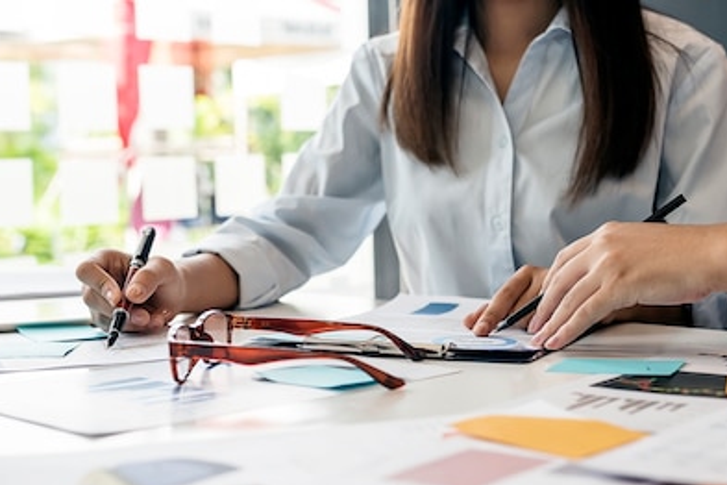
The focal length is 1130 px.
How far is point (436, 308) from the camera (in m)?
1.188
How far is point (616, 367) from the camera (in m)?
0.841
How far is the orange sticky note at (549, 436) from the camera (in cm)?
58.4
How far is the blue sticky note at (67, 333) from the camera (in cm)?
109.3
